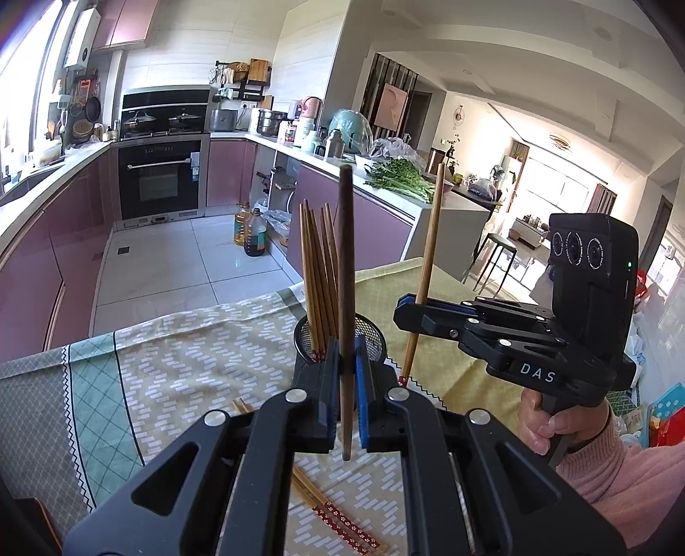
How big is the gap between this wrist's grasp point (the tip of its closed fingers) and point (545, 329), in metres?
0.137

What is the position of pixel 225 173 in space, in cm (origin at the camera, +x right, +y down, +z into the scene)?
(-105.9, -91.6, 204.8)

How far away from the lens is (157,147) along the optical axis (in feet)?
4.990

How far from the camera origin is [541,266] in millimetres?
3764

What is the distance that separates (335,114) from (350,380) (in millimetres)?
1961

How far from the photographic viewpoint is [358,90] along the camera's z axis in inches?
109.23

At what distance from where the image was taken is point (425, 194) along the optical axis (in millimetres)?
864

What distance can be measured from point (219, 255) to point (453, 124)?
4.566m

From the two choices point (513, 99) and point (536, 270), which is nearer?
point (513, 99)

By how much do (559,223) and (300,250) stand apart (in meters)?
1.460

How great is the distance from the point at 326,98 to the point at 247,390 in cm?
186.8

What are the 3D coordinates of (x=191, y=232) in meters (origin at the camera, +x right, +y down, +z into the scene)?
(-1.256, -0.360, 1.879)

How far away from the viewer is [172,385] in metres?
0.235

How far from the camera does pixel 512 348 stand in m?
0.110

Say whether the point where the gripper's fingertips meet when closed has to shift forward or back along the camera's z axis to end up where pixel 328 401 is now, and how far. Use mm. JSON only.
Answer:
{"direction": "back", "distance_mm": 53}

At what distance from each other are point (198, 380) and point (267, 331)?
12.1 centimetres

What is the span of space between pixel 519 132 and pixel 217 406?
7300 millimetres

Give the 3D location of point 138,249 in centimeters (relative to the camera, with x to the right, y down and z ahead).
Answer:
(-156.4, -20.9, 153.4)

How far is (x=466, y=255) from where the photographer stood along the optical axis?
121.2 centimetres

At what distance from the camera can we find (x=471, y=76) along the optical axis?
8.859 feet

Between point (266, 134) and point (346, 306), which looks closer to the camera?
point (346, 306)

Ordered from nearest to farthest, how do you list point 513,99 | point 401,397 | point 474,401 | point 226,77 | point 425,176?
1. point 401,397
2. point 474,401
3. point 425,176
4. point 226,77
5. point 513,99

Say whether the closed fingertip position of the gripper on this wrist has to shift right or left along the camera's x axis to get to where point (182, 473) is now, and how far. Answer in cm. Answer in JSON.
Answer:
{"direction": "left", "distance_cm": 4.4}

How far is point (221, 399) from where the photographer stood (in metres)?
0.246

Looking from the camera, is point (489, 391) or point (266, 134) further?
point (266, 134)

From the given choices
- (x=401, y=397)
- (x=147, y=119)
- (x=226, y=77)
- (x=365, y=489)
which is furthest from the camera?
(x=226, y=77)

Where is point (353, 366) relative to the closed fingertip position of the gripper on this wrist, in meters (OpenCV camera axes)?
(0.004, 0.004, -0.020)
